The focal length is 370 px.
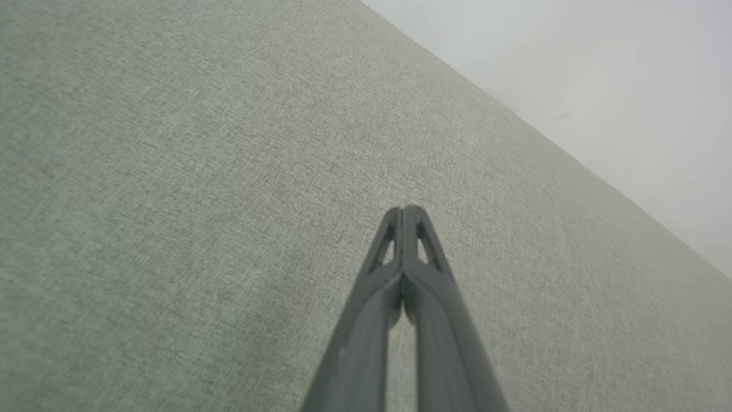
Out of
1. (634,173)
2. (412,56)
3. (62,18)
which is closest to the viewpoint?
(62,18)

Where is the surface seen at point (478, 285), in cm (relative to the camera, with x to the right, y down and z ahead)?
(6.7, 4.7, 20.9)

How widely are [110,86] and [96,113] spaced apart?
1.9 cm

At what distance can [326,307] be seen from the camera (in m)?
0.165

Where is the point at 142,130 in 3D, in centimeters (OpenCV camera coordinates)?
(-10.2, -3.5, 17.2)

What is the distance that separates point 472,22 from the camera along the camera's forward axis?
550 mm

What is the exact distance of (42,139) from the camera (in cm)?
15.2

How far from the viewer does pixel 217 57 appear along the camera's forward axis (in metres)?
0.220

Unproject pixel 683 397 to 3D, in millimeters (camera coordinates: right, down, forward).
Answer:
(239, 145, 242)

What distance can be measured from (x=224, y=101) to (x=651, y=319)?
14.08 inches

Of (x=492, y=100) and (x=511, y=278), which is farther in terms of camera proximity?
(x=492, y=100)

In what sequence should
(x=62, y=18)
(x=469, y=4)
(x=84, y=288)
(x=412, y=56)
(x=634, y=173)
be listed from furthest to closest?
(x=634, y=173) → (x=469, y=4) → (x=412, y=56) → (x=62, y=18) → (x=84, y=288)

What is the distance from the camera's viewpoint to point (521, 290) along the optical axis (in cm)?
22.3

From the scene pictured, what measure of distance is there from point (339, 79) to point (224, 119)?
9.8 cm

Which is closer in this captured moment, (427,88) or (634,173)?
(427,88)

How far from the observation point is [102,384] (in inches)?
4.81

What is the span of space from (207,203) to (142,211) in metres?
0.025

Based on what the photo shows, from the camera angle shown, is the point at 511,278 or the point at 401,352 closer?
the point at 401,352

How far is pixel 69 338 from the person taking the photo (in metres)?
0.124

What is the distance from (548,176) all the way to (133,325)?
1.134 feet

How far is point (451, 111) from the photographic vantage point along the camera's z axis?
0.322 metres

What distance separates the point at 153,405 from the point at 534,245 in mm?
238

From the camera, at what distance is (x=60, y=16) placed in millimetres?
188
